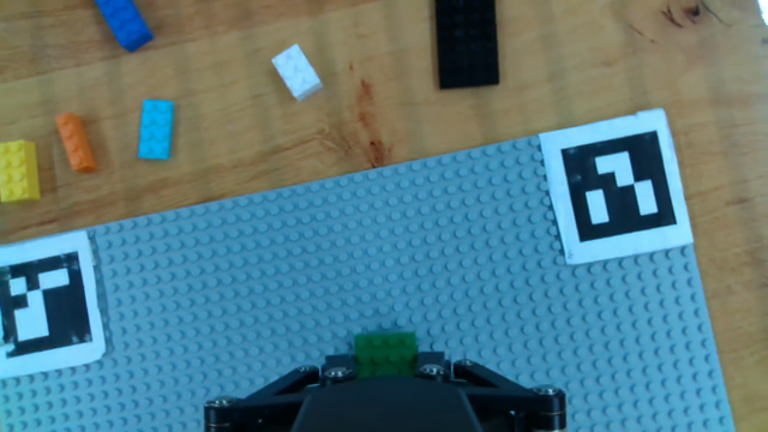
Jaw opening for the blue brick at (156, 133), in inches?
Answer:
About 0.7 in
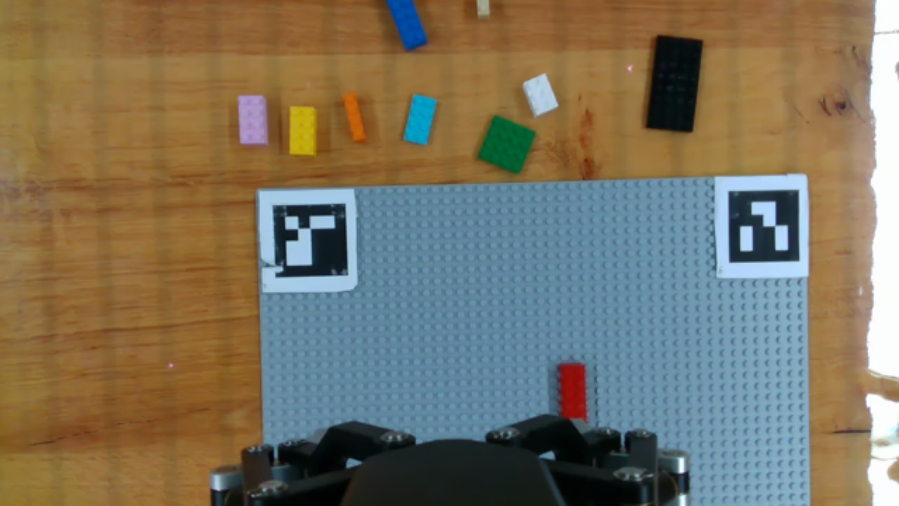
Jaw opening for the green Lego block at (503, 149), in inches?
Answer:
About 1.2 in
